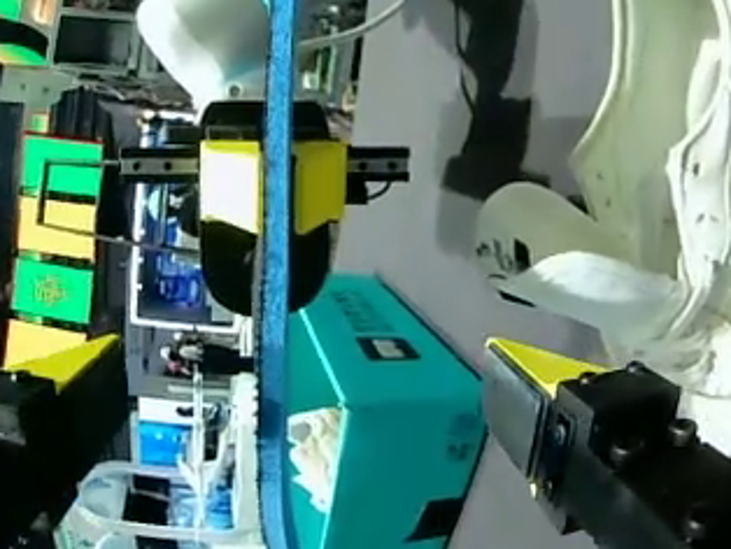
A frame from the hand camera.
Q1. Which of the two, the surface at column 708, row 245 or the surface at column 306, row 487, is further from the camera?
A1. The more distant is the surface at column 306, row 487.

Q2. How far is it from the surface at column 66, row 259 over to the surface at column 343, row 401 in centimetres?
A2. roughly 675.8 centimeters

Q3. Between the surface at column 599, row 84 and the surface at column 110, row 487, which is nearer the lens?
A3. The surface at column 599, row 84 is closer to the camera.

Q4. Estimate the camera's range to the surface at column 343, row 401. I need it in centimetres.
A4. Around 39.6 centimeters.

Q5. checking depth order, the surface at column 639, row 133 or the surface at column 66, row 259 nearer the camera?
A5. The surface at column 639, row 133 is nearer the lens.

Q6. How far is the surface at column 599, row 84 located from the surface at column 110, row 487 in centimetres?
A6. They're about 607.8 centimeters apart.

